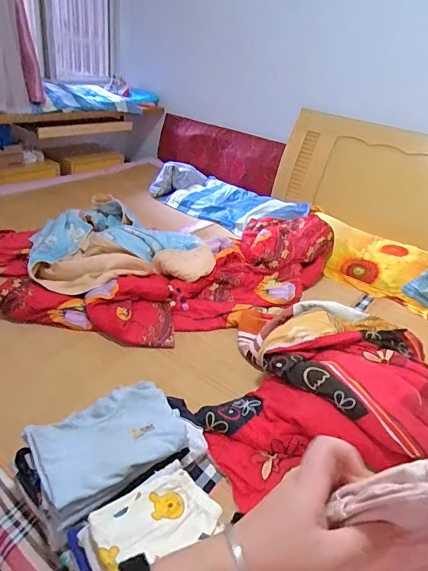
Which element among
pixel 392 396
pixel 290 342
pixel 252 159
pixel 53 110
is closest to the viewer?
pixel 392 396

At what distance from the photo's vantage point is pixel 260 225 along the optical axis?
202.6 centimetres

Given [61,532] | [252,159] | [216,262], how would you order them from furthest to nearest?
[252,159]
[216,262]
[61,532]

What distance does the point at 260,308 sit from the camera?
1530 millimetres

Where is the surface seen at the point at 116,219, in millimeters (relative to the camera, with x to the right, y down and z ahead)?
(-406, -274, 1773)

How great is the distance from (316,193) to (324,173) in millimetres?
117

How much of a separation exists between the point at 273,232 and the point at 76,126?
1.35 m

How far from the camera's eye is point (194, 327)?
56.18 inches

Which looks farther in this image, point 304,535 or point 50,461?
point 50,461

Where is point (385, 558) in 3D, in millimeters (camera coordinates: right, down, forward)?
(129, 205, 321)

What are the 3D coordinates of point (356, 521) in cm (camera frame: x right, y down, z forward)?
(10.6, 17.5, 31.6)

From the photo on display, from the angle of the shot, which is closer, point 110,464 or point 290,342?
point 110,464

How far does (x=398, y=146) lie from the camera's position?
84.29 inches

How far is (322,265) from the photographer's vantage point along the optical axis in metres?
1.85

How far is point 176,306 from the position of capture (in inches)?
57.79

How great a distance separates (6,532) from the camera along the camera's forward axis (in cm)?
81.9

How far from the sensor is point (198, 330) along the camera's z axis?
1.42 meters

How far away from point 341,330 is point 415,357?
30.9cm

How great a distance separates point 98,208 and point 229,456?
1.15m

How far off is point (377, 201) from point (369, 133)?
372mm

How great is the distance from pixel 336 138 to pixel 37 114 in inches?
59.49

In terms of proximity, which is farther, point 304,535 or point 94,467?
point 94,467

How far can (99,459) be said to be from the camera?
843 millimetres
